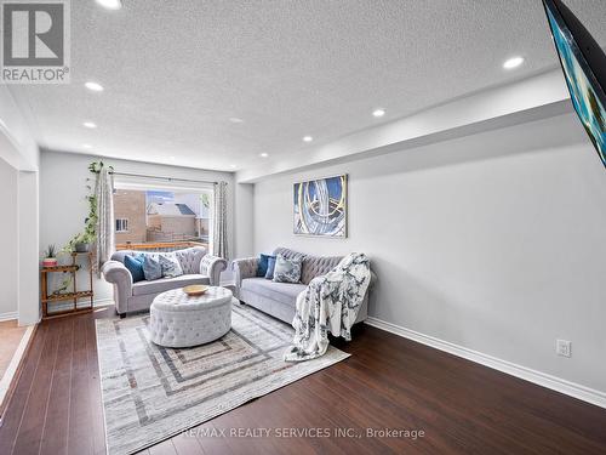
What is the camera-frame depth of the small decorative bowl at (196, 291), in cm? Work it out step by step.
Edges: (183, 290), (207, 290)
Actual size parallel to the image plane ≈ 29.0 cm
Size in the image = 207 - 183 = 24 px
Focal length ≈ 290 px
Distance = focal length × actual size / size in the image = 290 × 29.0 / 24 = 350.4 cm
